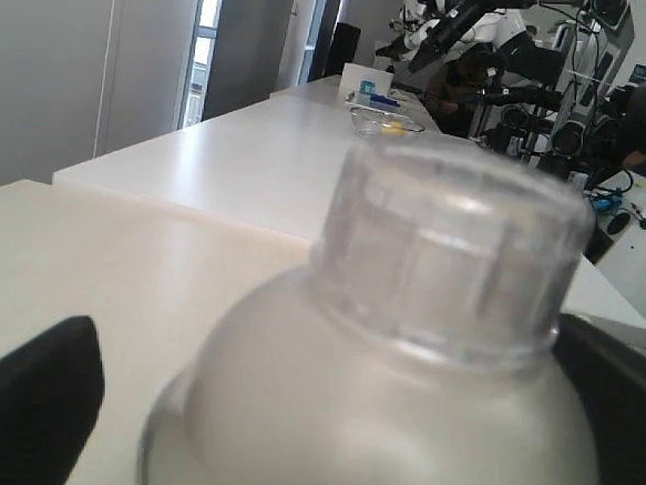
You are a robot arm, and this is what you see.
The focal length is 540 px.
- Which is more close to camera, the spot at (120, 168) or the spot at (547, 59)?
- The spot at (120, 168).
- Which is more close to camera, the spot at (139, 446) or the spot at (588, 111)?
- The spot at (139, 446).
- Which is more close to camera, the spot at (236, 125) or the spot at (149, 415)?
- The spot at (149, 415).
